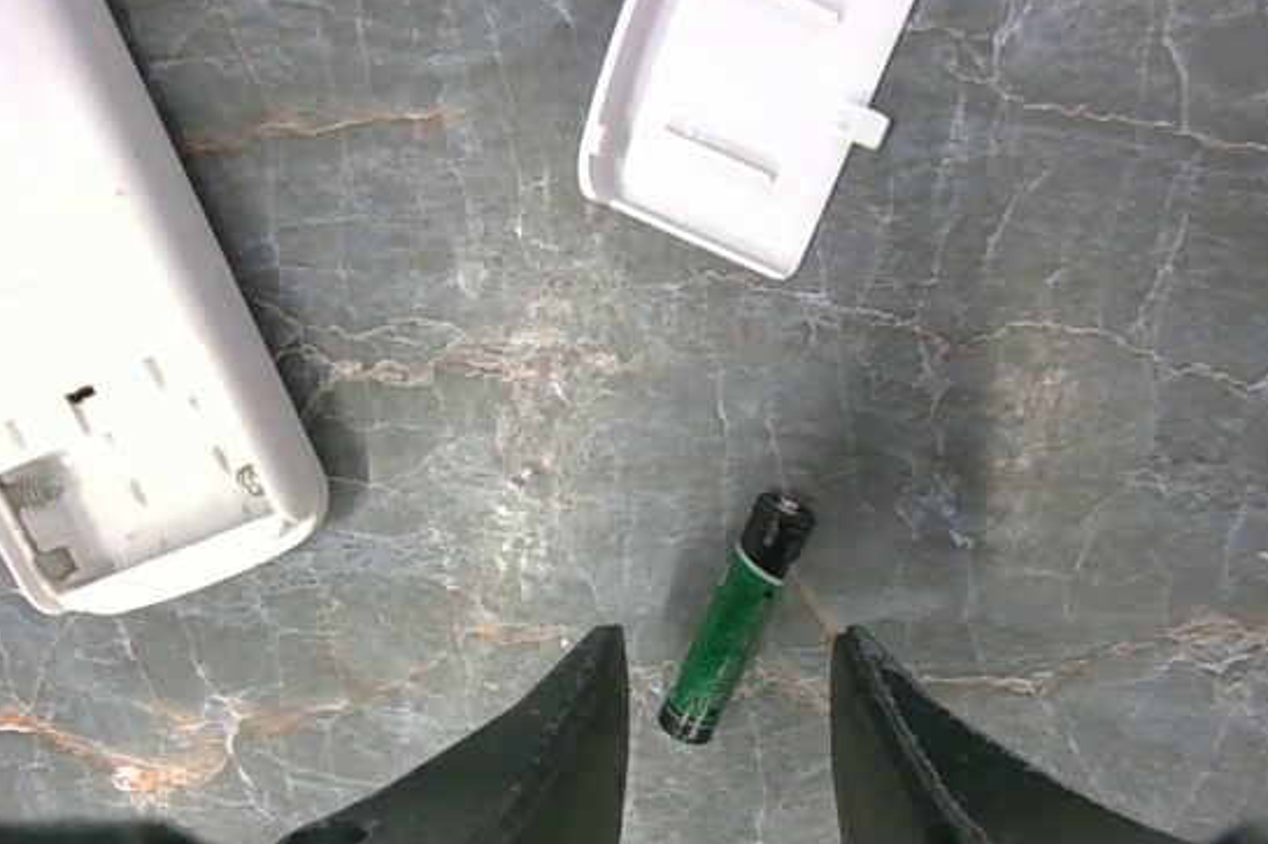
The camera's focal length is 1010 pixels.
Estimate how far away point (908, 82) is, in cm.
14.2
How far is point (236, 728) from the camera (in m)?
0.186
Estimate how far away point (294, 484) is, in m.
0.158
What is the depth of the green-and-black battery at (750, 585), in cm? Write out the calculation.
True size ≈ 4.4 cm
Edge pixels: (680, 741), (790, 500)
Apparent size = √((790 - 680)² + (741 - 500)²) = 265 px
Depth = focal length · true size / apparent size = 1010 · 4.4 / 265 = 16.8 cm
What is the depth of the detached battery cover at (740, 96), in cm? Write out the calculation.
True size ≈ 4.1 cm
Edge pixels: (604, 60), (885, 135)
Apparent size = √((885 - 604)² + (135 - 60)²) = 291 px
Depth = focal length · true size / apparent size = 1010 · 4.1 / 291 = 14.2 cm
